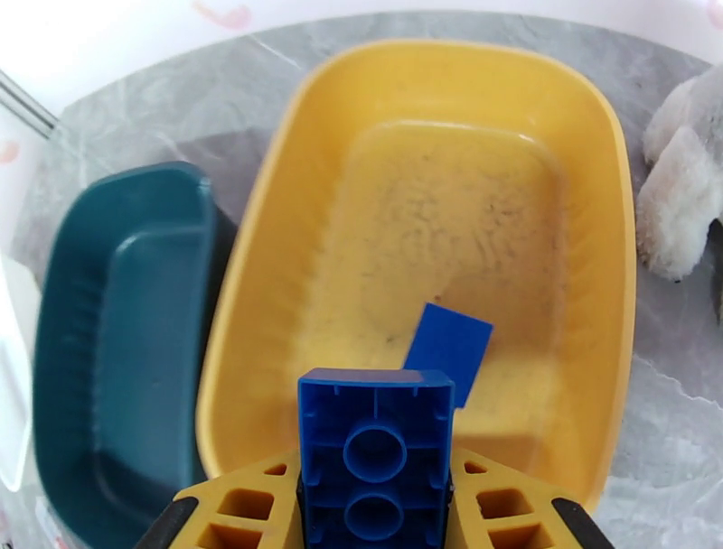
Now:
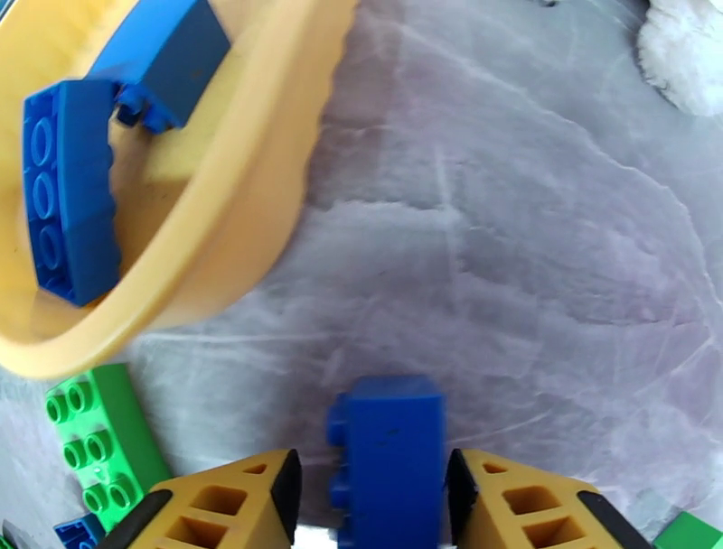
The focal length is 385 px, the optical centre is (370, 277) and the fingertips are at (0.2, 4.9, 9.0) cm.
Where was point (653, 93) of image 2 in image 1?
[721, 334]
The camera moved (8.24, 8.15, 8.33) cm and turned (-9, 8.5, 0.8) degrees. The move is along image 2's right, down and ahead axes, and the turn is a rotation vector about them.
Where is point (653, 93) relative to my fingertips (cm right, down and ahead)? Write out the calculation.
In image 1: (721, 334)
Lens distortion: too large to triangulate
Depth ≈ 10.7 cm
Right of the camera ≈ 11.8 cm
Down from the camera ≈ -7.6 cm
Offset = (right, down, depth) - fingertips = (11.8, -7.6, 10.7) - (0.2, 4.9, 9.0) = (11.6, -12.5, 1.7) cm
Between the fingers? no
